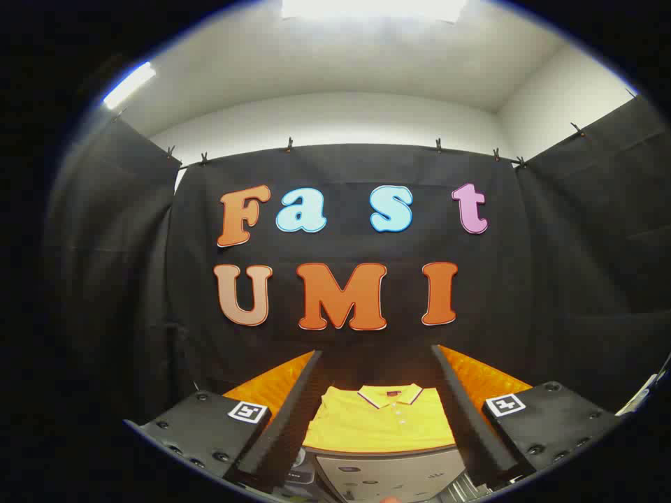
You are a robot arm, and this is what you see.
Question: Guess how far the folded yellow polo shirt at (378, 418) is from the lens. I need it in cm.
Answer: about 38.6 cm

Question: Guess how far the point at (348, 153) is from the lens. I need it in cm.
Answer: about 109.6 cm

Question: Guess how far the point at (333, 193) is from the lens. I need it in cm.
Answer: about 104.1 cm

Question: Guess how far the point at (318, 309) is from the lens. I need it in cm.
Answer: about 92.7 cm

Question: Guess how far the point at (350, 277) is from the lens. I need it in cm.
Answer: about 94.1 cm

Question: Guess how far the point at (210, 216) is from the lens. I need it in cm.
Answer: about 106.2 cm

